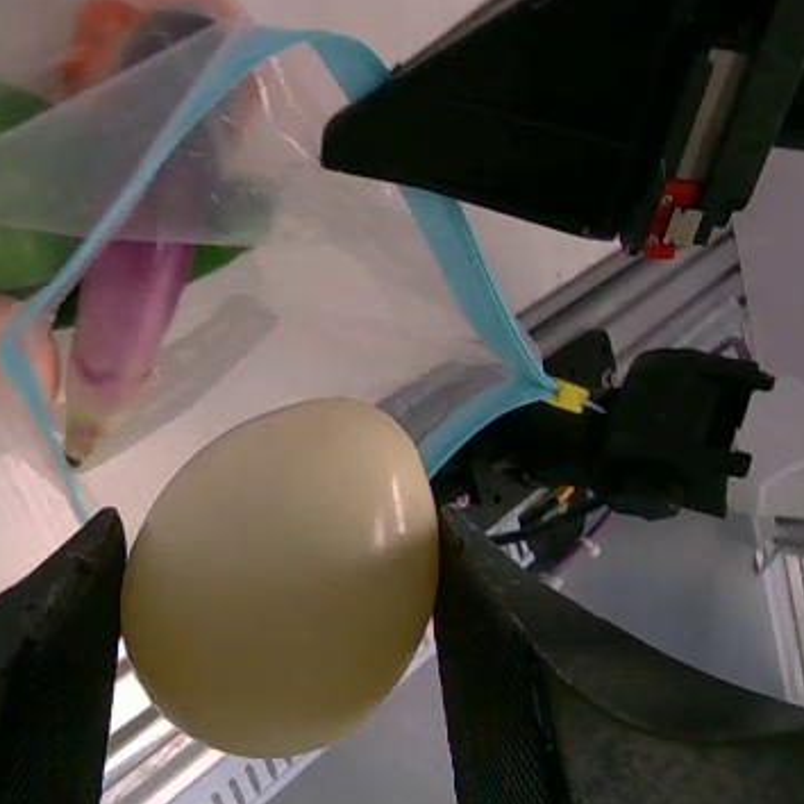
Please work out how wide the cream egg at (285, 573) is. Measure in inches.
about 1.9 inches

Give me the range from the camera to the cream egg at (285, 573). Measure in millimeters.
about 129 millimeters

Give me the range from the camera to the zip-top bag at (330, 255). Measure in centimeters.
about 48.5 centimeters

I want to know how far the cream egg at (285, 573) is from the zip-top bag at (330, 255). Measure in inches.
about 14.7 inches

